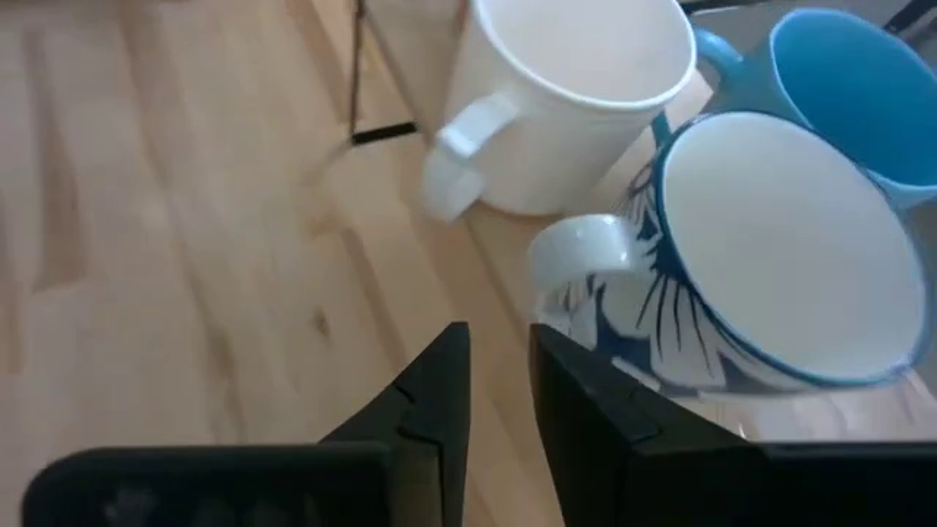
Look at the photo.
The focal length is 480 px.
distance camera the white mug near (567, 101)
16 centimetres.
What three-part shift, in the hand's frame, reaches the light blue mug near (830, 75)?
Right 15 centimetres, up 6 centimetres, forward 12 centimetres.
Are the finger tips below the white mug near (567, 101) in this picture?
Yes.
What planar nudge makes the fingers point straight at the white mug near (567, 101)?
Right 2 centimetres, up 5 centimetres.
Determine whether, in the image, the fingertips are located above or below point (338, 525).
Above.
